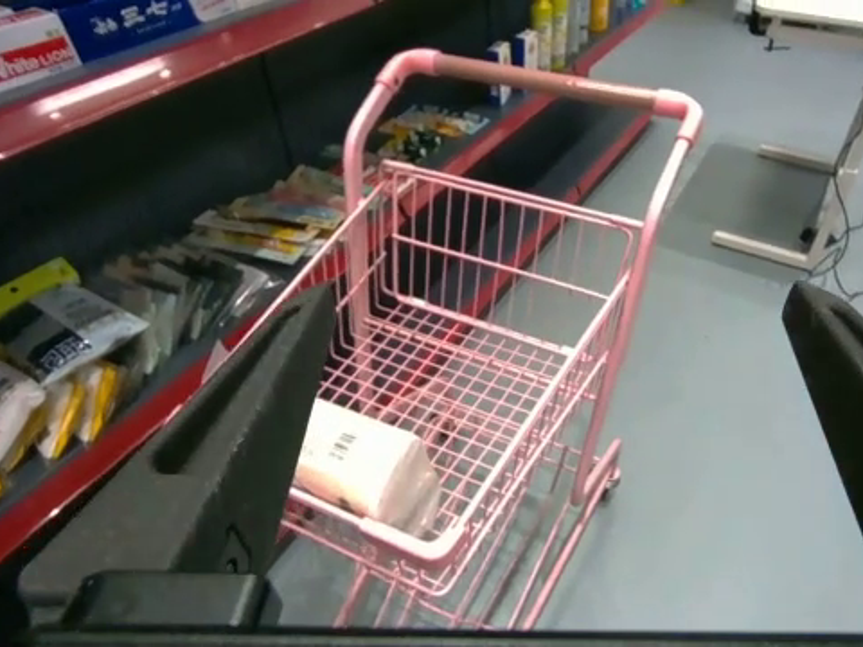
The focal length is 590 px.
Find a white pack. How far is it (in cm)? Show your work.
Pixel: (365, 471)
Edge pixels: (355, 512), (388, 425)
Size in pixels = √((388 - 355)² + (512 - 425)²) = 93 px
True size ≈ 7.5 cm
Distance from the camera = focal length · true size / size in pixels = 590 · 7.5 / 93 = 47.6 cm
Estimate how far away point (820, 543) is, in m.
1.192
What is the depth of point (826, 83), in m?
2.642
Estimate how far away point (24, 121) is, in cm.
61.6
